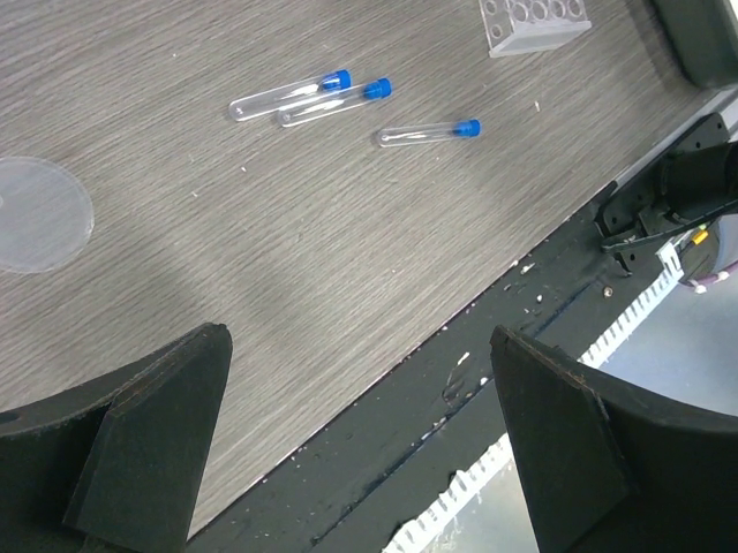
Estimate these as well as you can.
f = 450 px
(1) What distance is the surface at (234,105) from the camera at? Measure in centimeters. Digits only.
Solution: 28.1
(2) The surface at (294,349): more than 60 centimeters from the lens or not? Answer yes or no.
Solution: No.
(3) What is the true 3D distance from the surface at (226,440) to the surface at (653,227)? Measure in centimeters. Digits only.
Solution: 40.4
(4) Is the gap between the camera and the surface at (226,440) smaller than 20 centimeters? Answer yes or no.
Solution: No.
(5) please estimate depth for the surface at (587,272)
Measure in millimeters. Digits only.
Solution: 402
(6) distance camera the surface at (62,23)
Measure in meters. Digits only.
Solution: 0.253
